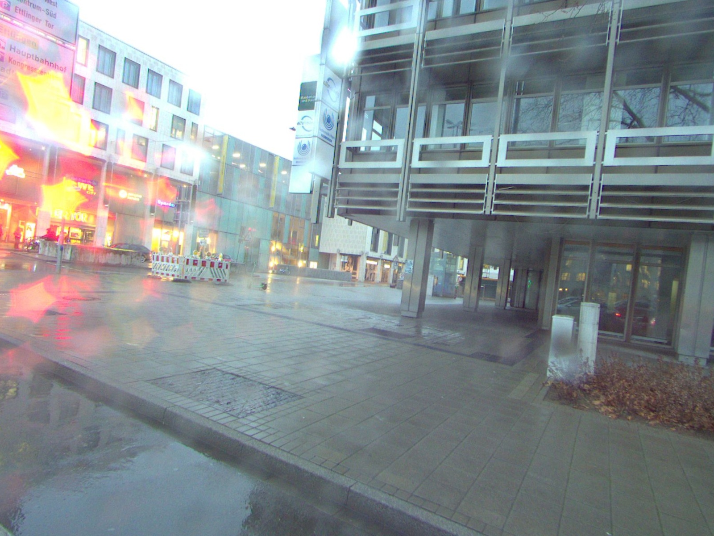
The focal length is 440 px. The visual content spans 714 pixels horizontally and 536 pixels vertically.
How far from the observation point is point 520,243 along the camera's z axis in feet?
57.9

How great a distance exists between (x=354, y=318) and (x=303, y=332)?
3783mm

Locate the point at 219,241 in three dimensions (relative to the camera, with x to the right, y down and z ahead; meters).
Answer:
(-6.80, -1.25, 22.01)

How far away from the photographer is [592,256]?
1414cm

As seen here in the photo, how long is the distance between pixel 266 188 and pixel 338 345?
6323 cm

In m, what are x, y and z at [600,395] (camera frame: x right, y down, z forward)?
(3.56, 1.78, 6.34)

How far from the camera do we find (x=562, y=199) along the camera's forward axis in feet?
38.8

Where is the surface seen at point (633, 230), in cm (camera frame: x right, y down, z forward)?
(722, -95, 1146)

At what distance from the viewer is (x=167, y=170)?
5067 cm

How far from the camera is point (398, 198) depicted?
1302 centimetres

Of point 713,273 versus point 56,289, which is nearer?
point 713,273

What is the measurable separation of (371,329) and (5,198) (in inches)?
1803

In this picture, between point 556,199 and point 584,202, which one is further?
point 556,199

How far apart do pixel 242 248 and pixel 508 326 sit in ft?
44.2

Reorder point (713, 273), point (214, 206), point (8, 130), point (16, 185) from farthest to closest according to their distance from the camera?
point (16, 185)
point (8, 130)
point (214, 206)
point (713, 273)

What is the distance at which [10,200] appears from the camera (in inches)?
1721

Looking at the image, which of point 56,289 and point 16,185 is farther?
point 16,185

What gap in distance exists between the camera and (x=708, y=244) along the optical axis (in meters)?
10.6

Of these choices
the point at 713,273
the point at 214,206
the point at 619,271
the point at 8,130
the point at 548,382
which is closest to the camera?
the point at 548,382

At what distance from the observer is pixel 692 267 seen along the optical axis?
35.1ft

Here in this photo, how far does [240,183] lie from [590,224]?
191ft

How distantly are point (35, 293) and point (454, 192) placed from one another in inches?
426

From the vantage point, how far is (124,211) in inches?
1984
